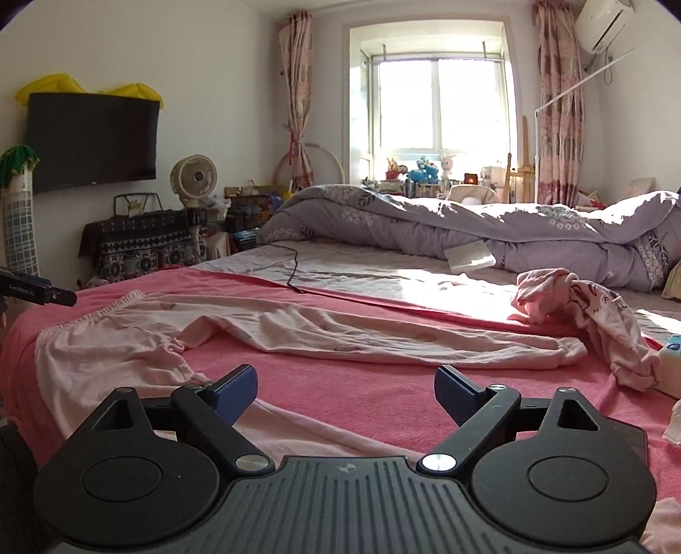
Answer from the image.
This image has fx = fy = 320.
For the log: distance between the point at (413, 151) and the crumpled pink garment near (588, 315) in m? It's about 2.99 metres.
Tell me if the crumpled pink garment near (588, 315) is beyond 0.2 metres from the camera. Yes
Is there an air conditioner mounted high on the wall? Yes, a white air conditioner is mounted high on the right.
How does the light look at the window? Very bright and overexposed
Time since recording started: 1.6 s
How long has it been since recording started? 1.6 s
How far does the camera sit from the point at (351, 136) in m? Depth: 2.53 metres.
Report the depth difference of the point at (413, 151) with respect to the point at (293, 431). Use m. Around 2.74 metres deeper.
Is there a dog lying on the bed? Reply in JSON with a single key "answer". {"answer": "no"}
